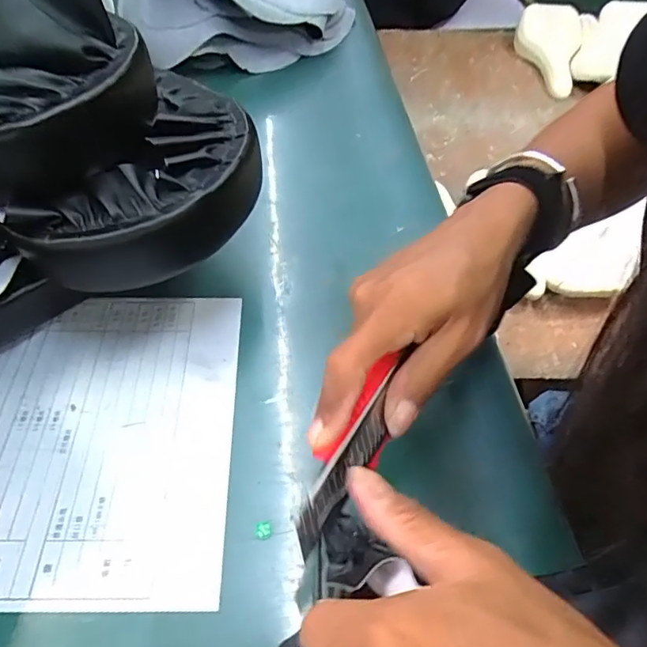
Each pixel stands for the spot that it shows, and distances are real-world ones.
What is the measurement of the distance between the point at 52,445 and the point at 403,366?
217 mm

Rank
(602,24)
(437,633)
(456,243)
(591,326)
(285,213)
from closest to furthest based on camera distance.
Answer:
(437,633) → (456,243) → (285,213) → (591,326) → (602,24)

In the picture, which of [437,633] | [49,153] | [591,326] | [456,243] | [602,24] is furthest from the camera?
[602,24]

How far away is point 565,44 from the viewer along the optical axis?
3.539ft

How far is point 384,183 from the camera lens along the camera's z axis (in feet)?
1.72

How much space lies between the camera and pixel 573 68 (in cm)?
104.0

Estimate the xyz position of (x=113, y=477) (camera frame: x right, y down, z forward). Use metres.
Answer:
(-0.123, 0.090, 0.297)

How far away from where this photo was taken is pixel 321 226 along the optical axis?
1.533ft

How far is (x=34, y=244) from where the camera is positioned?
0.28 metres

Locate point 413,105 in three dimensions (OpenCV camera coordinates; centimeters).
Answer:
(17.0, -41.7, 99.3)

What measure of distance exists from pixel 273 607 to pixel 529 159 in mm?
288

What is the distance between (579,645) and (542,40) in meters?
1.20

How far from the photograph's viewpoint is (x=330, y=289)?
0.41 meters

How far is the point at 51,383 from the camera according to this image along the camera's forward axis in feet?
1.09

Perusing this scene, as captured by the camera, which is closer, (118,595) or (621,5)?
(118,595)

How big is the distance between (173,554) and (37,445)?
4.40 inches

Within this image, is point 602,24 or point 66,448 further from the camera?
point 602,24

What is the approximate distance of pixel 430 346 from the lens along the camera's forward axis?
10.10 inches

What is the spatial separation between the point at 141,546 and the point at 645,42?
1.289ft

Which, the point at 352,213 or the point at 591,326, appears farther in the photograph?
the point at 591,326

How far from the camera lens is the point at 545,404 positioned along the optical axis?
47.5cm

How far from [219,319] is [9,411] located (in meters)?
0.15

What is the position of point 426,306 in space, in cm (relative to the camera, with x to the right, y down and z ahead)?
(4.8, -0.8, 24.5)
